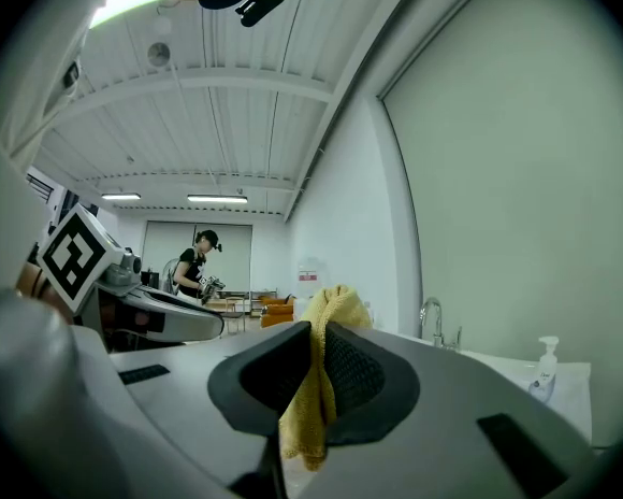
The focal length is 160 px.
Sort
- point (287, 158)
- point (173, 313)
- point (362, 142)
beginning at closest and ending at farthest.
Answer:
point (173, 313) < point (362, 142) < point (287, 158)

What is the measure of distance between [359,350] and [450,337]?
33.08 inches

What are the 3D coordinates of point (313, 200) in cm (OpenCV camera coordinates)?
(2.2, -71.9, 233.5)

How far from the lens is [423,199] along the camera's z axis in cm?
75.6

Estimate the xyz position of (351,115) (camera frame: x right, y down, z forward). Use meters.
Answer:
(0.354, -1.200, 1.190)

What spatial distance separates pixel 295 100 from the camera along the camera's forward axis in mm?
1332

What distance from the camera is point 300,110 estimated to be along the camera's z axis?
145.5 cm

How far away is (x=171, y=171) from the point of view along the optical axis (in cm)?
234.3

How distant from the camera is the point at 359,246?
1.110 metres

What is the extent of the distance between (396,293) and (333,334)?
780 mm

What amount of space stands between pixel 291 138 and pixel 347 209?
1.391m

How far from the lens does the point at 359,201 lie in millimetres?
1127

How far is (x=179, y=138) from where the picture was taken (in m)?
1.662

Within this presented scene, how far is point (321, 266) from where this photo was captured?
1.770 m

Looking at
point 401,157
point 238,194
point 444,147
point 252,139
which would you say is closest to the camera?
point 444,147

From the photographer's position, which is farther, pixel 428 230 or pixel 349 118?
pixel 349 118

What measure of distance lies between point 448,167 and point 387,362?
3.056 feet

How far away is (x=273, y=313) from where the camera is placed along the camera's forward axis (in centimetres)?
225.9

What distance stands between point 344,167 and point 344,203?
13.77 inches

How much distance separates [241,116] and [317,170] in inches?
47.83

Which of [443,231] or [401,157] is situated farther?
[401,157]

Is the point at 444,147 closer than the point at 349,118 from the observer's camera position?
Yes

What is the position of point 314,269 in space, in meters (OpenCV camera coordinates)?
(0.029, 0.216, 1.753)
